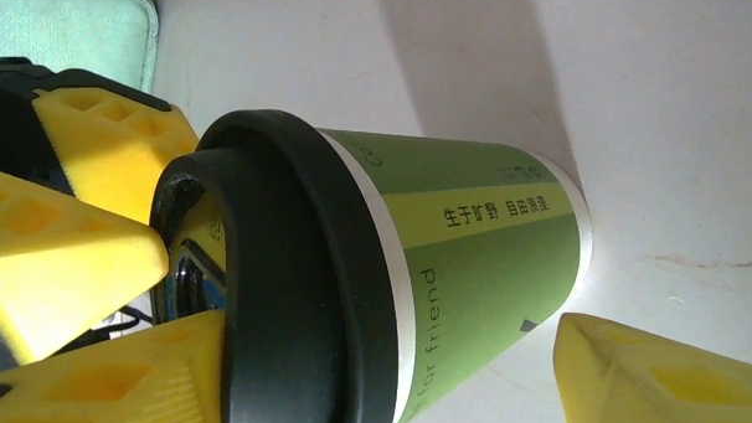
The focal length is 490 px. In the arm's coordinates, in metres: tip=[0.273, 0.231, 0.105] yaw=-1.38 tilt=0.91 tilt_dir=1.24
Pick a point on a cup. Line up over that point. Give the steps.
Cup: at (484, 237)
Spot straight below the gripper: (401, 335)
Offset right in the picture ≈ -0.006 m (measured parallel to the ground, though from here the point appears right of the landing spot)
Offset up in the picture ≈ 0.013 m
Picture right, in the arm's axes = (cos(yaw), sin(yaw)) = (cos(-1.38), sin(-1.38)) = (0.190, -0.982)
Picture up, in the arm's axes = (-sin(yaw), cos(yaw)) = (0.982, 0.190)
Move = offset right × picture right + offset up × picture up = -0.006 × (0.190, -0.982) + 0.013 × (0.982, 0.190) = (0.012, 0.008) m
Target = tip + move = (0.273, 0.231) + (0.012, 0.008) = (0.285, 0.239) m
Length of the move = √(0.012² + 0.008²) = 0.014 m
Lined up already (within 0.02 m)? 0.014 < 0.02, so yes
